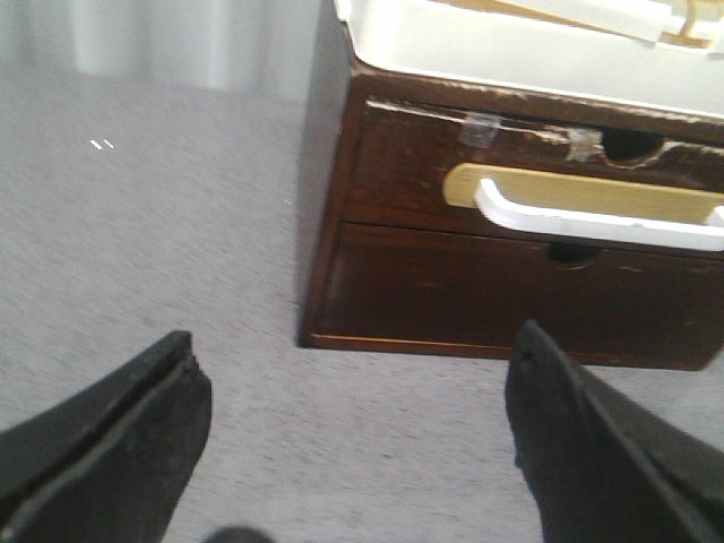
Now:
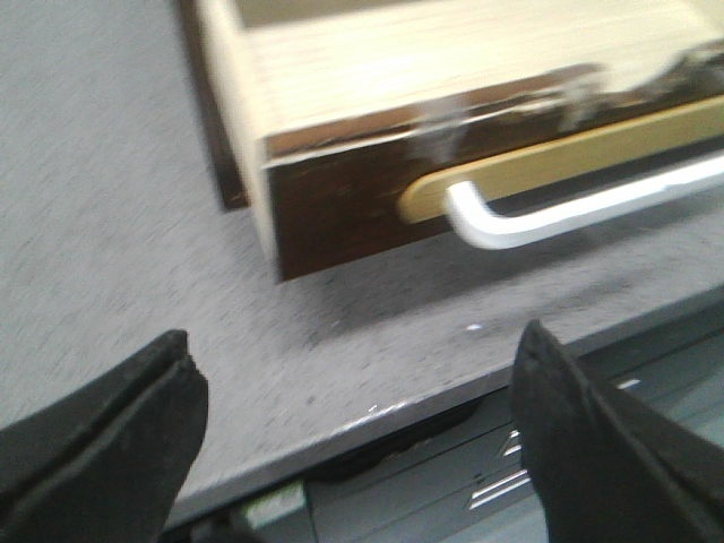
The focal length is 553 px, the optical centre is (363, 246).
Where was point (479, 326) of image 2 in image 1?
out of view
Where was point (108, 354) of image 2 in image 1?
hidden
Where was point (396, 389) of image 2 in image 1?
out of view
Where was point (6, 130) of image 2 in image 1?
[127, 210]
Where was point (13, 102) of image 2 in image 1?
[142, 188]
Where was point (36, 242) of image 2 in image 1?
[117, 322]
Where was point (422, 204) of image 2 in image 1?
moved
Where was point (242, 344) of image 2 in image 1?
[284, 499]
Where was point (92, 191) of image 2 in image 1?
[185, 289]
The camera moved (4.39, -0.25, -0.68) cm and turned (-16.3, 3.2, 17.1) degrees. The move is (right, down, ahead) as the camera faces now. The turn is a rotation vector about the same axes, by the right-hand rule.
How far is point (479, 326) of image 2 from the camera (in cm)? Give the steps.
In image 1: out of view, so can't triangulate
Depth by eye ≈ 36.0 cm
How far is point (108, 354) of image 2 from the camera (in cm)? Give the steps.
In image 1: hidden, so can't triangulate
Depth by eye ≈ 34.5 cm
